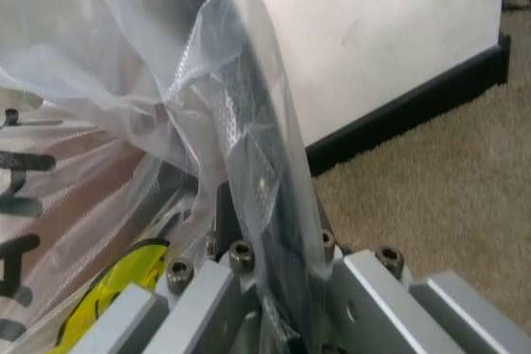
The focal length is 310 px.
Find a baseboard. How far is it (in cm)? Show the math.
Pixel: (465, 82)
Edges: (404, 94), (420, 122)
Apparent span = √((420 - 404)² + (122 - 94)²) = 32 px
Actual span ≈ 4.5 cm
Distance from the camera = focal length · actual span / apparent span = 310 · 4.5 / 32 = 43.6 cm
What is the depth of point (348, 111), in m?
0.440
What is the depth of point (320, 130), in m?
0.455
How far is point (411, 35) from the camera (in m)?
0.387
